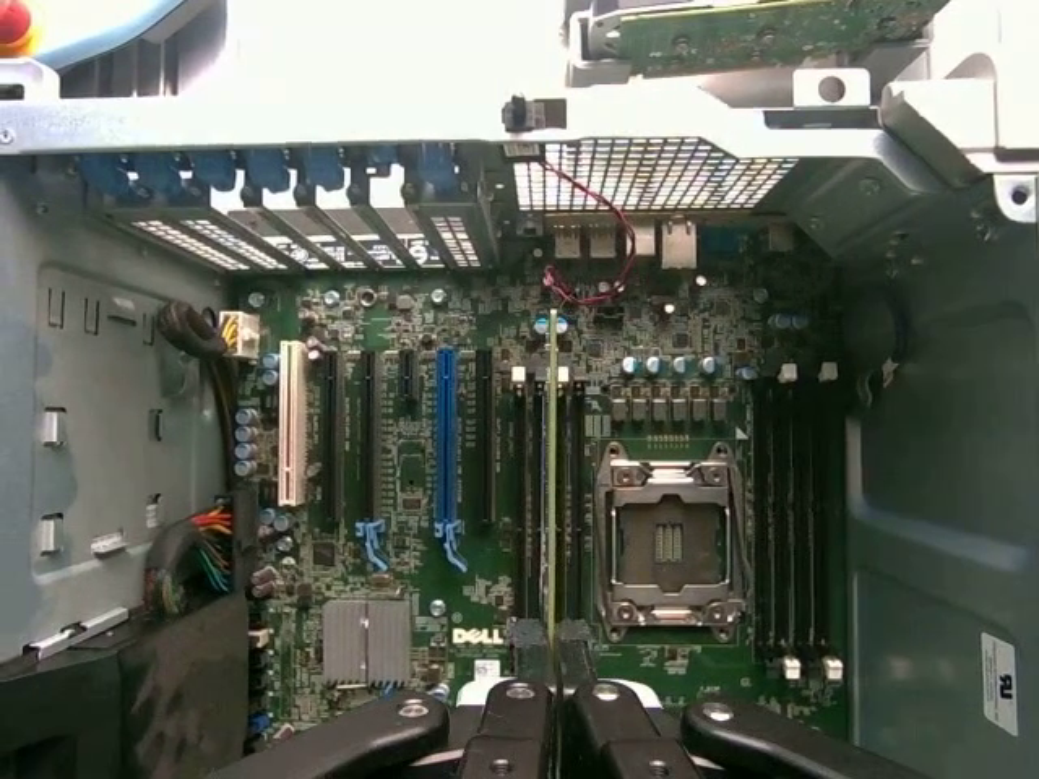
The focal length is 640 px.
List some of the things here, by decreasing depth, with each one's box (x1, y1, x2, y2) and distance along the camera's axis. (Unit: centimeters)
green circuit board: [239, 237, 847, 735], 33.1 cm
green circuit board: [614, 0, 948, 76], 30.2 cm

